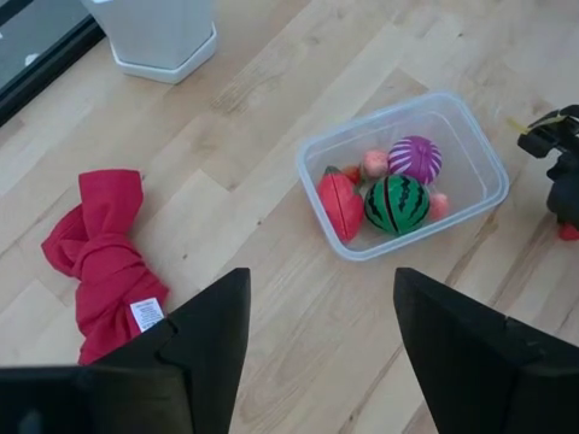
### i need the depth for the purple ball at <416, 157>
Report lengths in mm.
397 mm

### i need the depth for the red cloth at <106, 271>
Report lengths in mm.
347 mm

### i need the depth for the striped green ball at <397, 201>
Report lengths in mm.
365 mm

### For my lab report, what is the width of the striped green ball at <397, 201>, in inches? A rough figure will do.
2 in

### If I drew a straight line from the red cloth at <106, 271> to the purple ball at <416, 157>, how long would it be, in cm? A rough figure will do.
32 cm

